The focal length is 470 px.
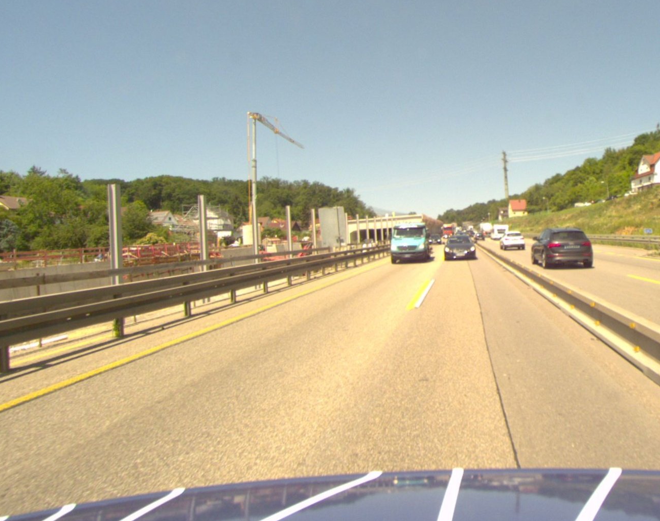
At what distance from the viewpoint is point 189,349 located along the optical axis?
27.6ft

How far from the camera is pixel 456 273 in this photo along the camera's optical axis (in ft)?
58.8

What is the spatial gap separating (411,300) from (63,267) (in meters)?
39.2

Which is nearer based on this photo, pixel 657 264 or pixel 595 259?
pixel 595 259

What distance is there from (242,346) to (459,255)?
738 inches

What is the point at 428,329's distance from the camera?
7983mm

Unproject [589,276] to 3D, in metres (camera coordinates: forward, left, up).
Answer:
(14.14, -8.76, -0.59)

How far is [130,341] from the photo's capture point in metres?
9.59

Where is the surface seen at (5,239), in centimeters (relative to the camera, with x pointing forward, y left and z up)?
(7412, 3953, 307)

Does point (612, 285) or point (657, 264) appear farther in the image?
point (657, 264)

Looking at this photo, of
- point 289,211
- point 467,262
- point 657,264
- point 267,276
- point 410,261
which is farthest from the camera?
point 289,211

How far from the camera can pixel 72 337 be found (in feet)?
26.1

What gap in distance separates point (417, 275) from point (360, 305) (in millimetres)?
7548

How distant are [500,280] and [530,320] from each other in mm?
6907

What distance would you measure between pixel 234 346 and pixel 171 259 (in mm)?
46789

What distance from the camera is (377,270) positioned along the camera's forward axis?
22.1 meters

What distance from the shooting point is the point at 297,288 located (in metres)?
16.5

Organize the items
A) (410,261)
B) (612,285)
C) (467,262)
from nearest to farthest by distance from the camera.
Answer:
(612,285) < (467,262) < (410,261)

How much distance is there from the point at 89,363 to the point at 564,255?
1323cm

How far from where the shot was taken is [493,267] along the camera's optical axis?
65.0ft

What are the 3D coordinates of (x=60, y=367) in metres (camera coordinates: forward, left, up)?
(8.02, 3.59, -1.49)

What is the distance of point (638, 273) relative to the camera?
13900mm

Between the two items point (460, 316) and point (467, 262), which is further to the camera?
point (467, 262)
